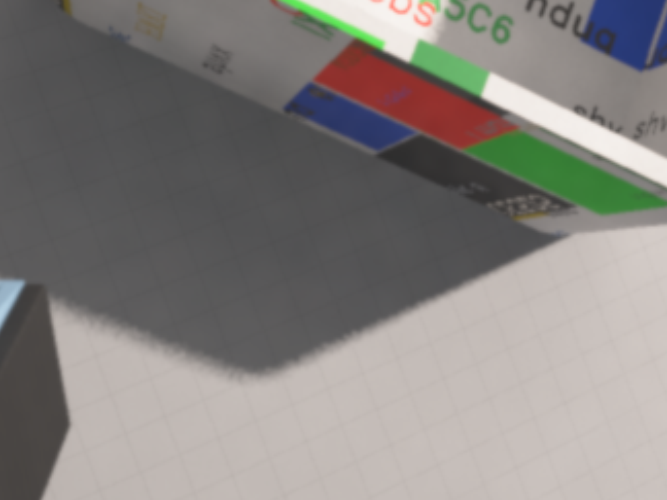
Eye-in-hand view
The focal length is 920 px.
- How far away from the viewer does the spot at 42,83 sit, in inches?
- Around 8.0 in.
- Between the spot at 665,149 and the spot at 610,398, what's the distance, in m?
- Roughly 0.066 m.
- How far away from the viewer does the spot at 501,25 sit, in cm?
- 22.8 cm from the camera.
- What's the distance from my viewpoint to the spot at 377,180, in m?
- It's roughly 0.222 m from the lens.
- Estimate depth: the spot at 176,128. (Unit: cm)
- Somewhere near 21.0 cm.
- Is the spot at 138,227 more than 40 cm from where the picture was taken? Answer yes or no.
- no
